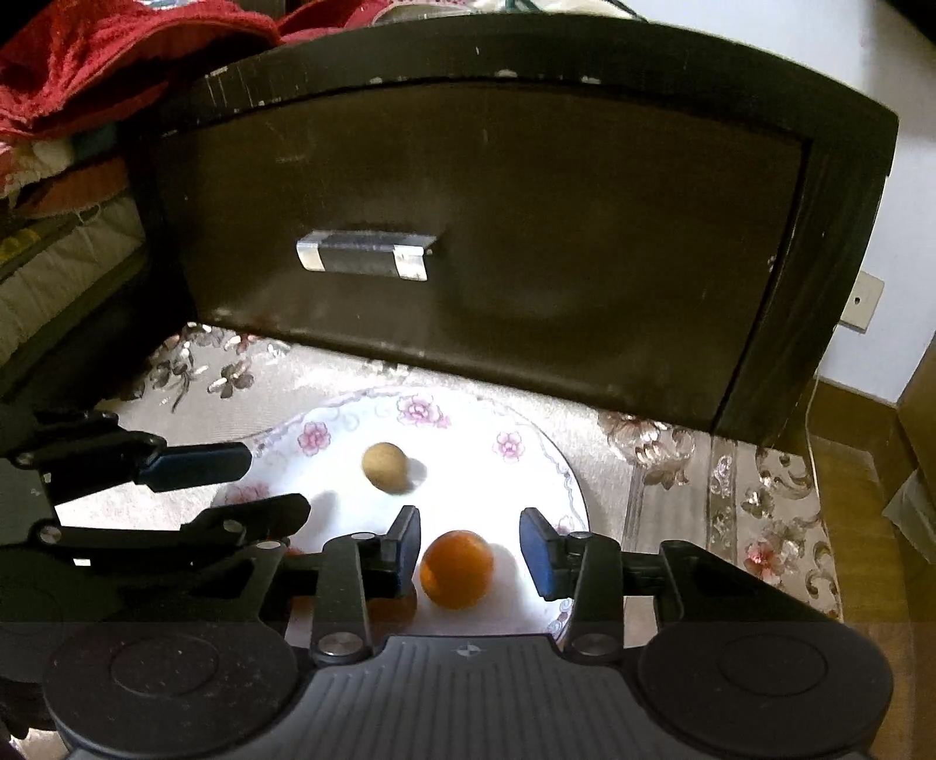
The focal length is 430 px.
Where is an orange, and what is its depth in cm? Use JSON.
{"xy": [458, 569], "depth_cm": 14.4}
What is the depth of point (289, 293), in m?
0.29
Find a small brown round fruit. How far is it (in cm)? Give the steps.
Position in the image: (385, 466)
Edges: (382, 442), (389, 494)
Size in pixels = sqrt((389 - 382)^2 + (494 - 442)^2) = 52 px
Real size: about 2.7 cm
Depth = focal length * real size / size in pixels = 430 * 2.7 / 52 = 22.3 cm
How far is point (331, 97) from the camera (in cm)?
18.0
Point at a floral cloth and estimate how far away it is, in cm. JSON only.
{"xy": [760, 497], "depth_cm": 20.9}
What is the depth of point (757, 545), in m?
0.19
